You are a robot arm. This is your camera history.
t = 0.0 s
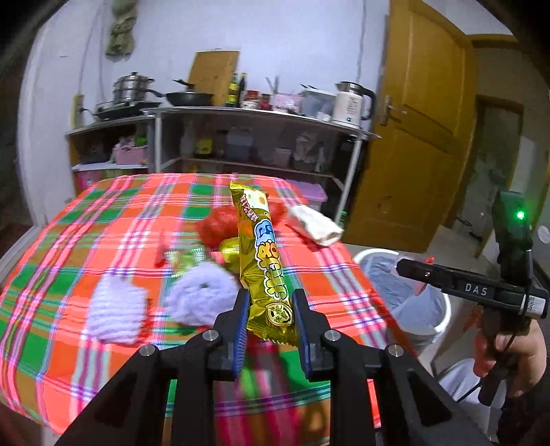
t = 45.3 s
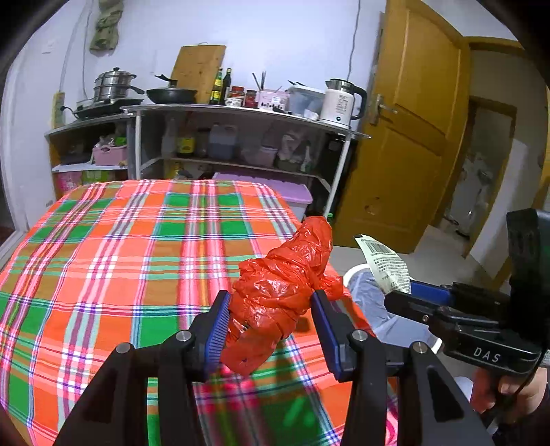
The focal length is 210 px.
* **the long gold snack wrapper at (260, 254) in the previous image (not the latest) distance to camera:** 131 mm
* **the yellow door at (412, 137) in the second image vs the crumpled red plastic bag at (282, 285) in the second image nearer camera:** the crumpled red plastic bag
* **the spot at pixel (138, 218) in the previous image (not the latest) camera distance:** 322 mm
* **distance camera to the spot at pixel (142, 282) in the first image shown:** 215 mm
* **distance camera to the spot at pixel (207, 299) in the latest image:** 229 mm
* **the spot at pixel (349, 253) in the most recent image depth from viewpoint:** 1314 mm
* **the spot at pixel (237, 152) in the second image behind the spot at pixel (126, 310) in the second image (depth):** 986 mm
